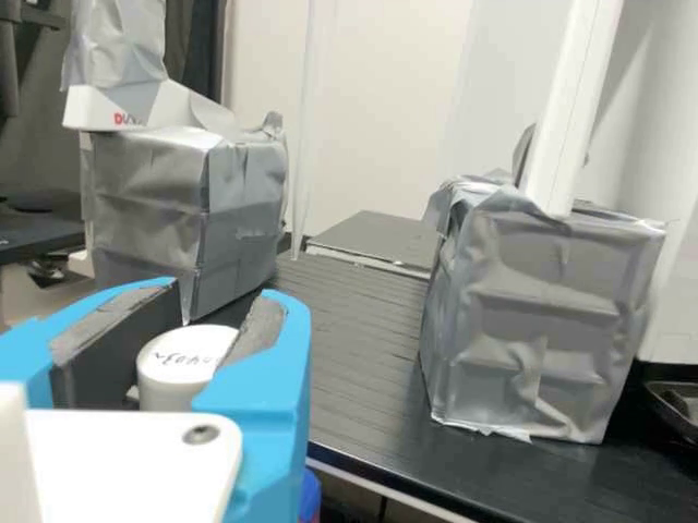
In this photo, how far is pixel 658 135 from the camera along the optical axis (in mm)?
248

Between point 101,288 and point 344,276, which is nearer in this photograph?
point 101,288

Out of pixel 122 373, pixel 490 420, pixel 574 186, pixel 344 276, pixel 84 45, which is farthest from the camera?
pixel 344 276

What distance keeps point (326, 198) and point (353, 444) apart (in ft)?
3.19

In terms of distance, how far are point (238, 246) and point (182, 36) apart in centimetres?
99.6

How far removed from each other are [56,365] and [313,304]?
0.912ft

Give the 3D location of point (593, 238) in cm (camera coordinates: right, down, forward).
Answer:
(10.7, -1.0, 21.3)

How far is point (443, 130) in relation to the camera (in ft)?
3.33

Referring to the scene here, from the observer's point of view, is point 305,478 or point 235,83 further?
point 235,83

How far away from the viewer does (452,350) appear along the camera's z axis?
0.769 feet

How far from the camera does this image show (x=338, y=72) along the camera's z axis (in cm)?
107.4

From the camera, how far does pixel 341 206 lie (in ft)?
3.76

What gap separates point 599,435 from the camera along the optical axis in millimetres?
241

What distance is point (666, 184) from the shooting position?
0.783 ft

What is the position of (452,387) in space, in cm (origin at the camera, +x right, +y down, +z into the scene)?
(5.0, 6.4, 23.9)

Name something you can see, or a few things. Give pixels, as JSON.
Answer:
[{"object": "white cap", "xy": [175, 372]}]

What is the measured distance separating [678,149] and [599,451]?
0.503ft

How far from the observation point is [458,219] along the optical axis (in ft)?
0.80
